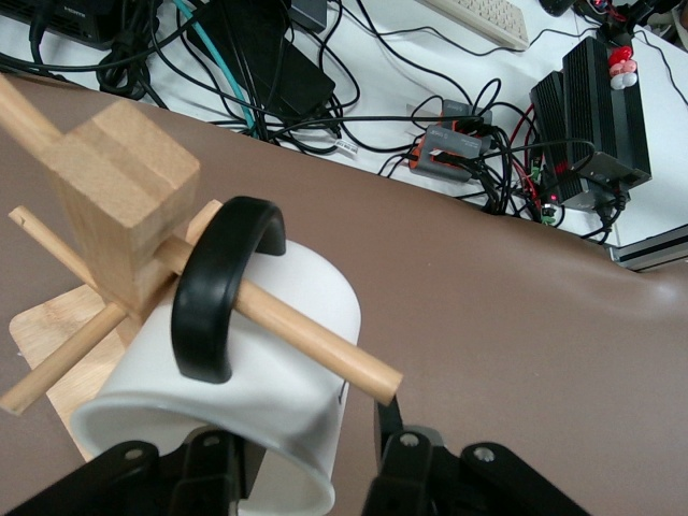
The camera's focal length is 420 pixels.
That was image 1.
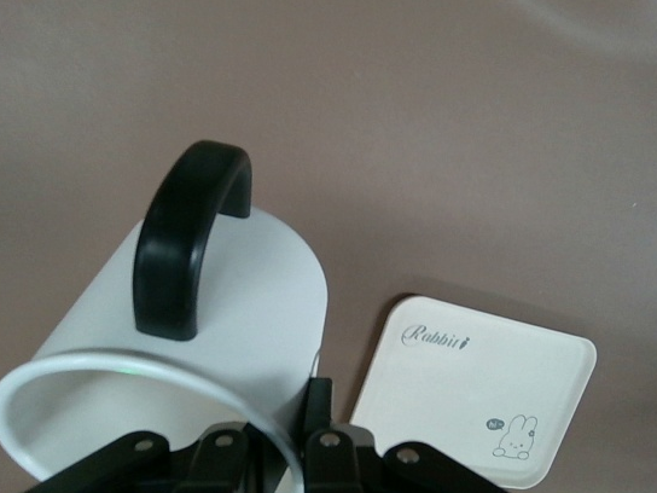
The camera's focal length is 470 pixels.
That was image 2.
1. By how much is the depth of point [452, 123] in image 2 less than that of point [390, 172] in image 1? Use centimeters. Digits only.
10.5
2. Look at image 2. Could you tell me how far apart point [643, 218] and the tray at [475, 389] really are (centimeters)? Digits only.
30.2
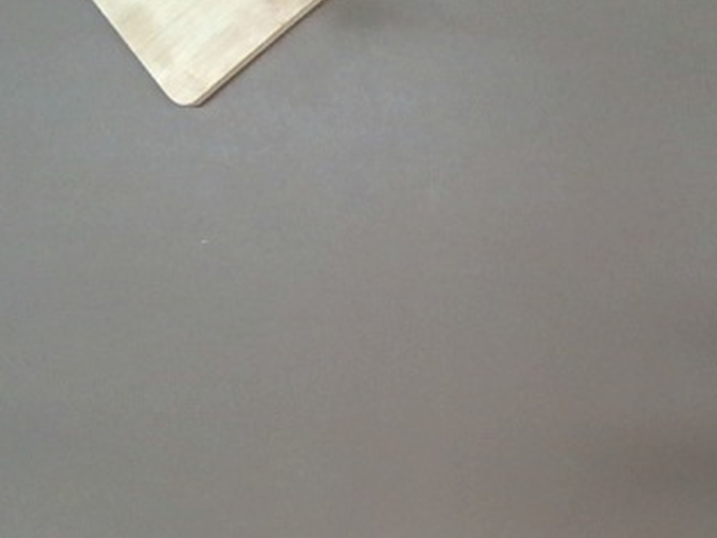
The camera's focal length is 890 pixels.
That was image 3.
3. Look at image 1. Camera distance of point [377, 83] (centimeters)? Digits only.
63.1
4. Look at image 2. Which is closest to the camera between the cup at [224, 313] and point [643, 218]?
cup at [224, 313]
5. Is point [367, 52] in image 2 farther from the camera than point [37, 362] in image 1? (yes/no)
yes
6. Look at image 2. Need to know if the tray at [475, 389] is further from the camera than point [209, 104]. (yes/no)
yes
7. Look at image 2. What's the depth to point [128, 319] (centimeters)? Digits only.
11.2
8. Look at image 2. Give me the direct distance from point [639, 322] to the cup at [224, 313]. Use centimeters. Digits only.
67.3
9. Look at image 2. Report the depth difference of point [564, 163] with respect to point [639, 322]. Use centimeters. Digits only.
-8.8
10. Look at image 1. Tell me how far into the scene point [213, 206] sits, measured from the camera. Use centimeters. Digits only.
20.1
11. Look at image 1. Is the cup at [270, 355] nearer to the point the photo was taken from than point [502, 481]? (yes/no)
no
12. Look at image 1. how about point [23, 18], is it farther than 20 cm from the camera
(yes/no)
yes
